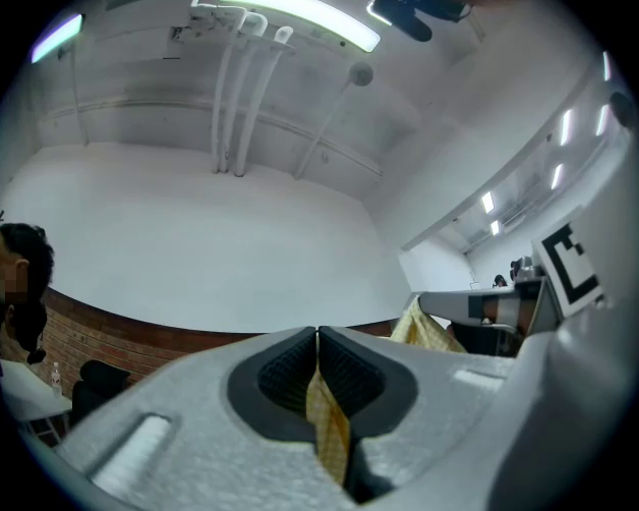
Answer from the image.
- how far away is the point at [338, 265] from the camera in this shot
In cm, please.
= 135.4
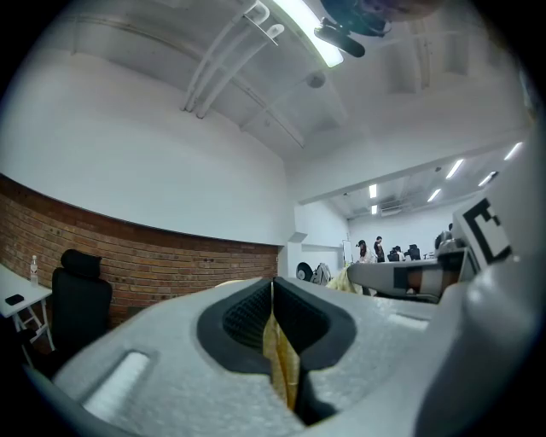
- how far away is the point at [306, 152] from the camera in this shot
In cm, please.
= 216.7
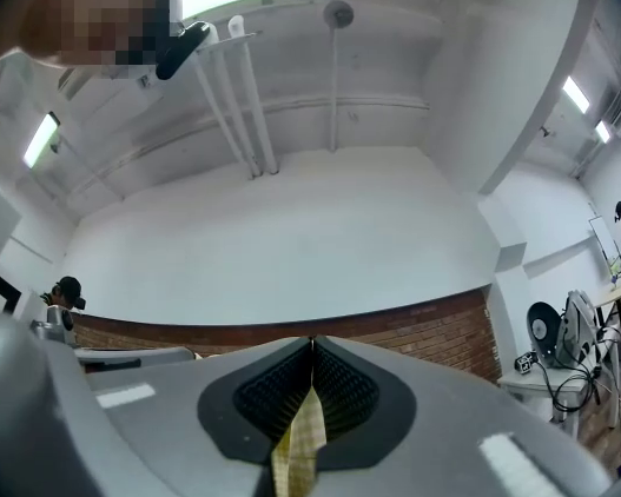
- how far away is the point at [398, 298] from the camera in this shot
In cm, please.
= 105.7
